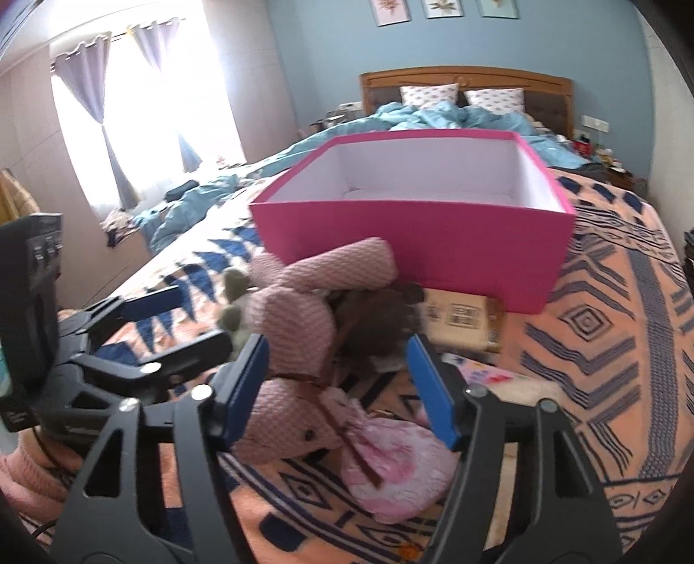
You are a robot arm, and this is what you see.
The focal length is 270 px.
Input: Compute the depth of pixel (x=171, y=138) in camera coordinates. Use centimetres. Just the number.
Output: 188.1
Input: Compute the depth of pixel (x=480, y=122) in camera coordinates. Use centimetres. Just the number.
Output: 117.4
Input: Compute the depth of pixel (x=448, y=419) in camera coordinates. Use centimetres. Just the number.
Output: 6.6
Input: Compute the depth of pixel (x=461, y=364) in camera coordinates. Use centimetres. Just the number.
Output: 16.1
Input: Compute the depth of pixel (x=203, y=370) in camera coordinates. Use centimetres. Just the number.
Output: 11.2
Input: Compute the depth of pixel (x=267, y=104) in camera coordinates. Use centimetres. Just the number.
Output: 227.1
